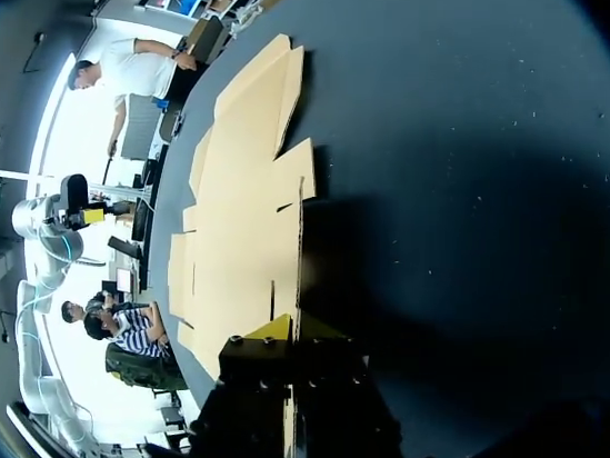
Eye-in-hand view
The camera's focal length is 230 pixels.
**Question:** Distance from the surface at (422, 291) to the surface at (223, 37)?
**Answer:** Approximately 2571 mm

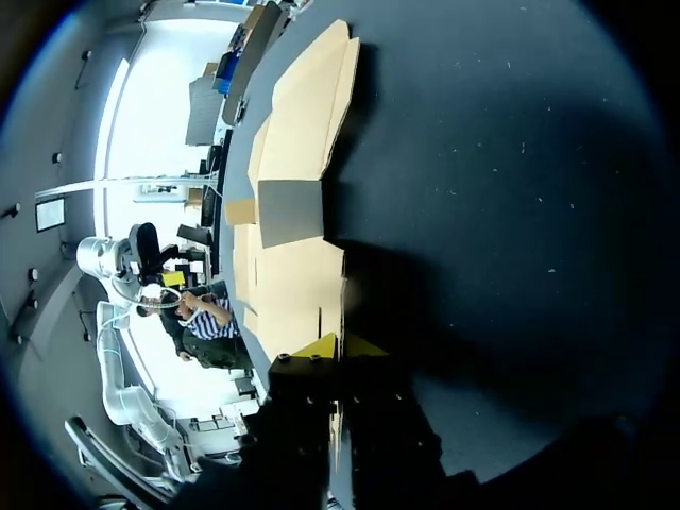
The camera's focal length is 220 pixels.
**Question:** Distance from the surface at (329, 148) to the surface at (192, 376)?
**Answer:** Approximately 4989 mm

